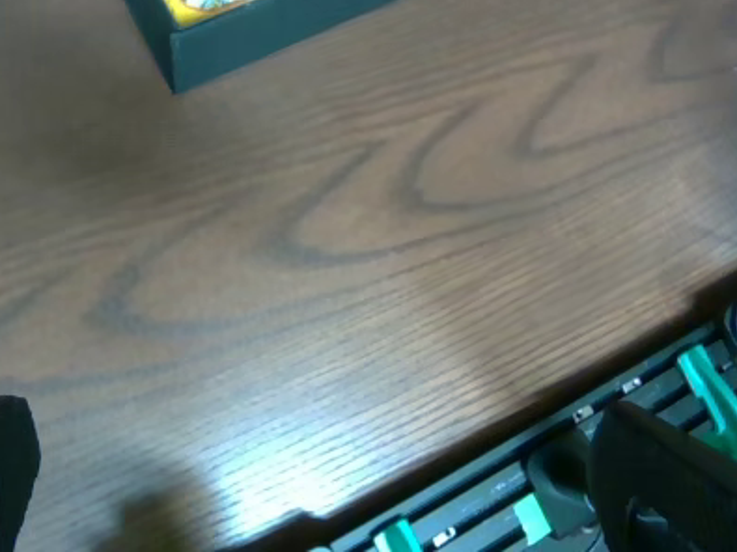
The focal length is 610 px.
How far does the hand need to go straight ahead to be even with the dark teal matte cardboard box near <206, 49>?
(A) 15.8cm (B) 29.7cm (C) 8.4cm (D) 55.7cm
B
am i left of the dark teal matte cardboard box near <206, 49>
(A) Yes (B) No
B
